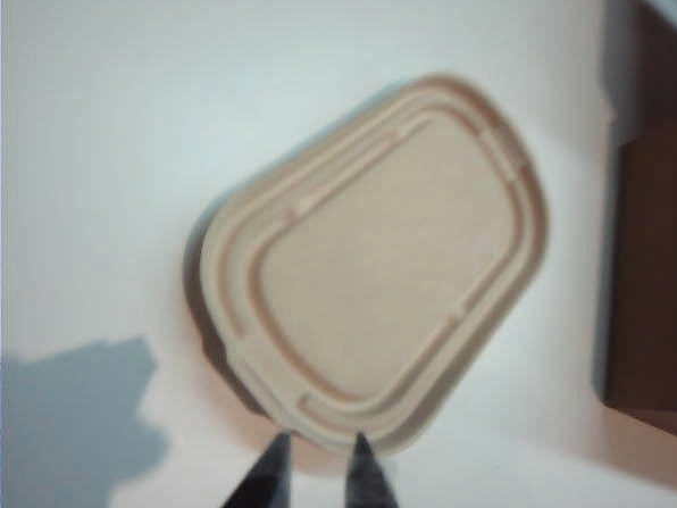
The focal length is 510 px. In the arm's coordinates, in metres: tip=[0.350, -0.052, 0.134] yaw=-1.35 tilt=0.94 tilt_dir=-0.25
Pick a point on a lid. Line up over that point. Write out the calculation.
Lid: at (361, 269)
Going straight down, the gripper lands at: (181, 423)
Gap right in the image ≈ 0.068 m
Gap up in the image ≈ 0.066 m
Image right, in the arm's axes = (cos(yaw), sin(yaw)) = (cos(-1.35), sin(-1.35)) = (0.219, -0.976)
Image up, in the arm's axes = (-sin(yaw), cos(yaw)) = (0.976, 0.219)
Move = gap right · image right + gap up · image up = 0.068 · (0.219, -0.976) + 0.066 · (0.976, 0.219) = (0.079, -0.052) m
Goal = tip + move = (0.350, -0.052) + (0.079, -0.052) = (0.429, -0.104) m
Distance to move = √(0.079² + (-0.052)²) = 0.095 m
Already lined up (within 0.02 m)? 0.095 ≥ 0.02, so no
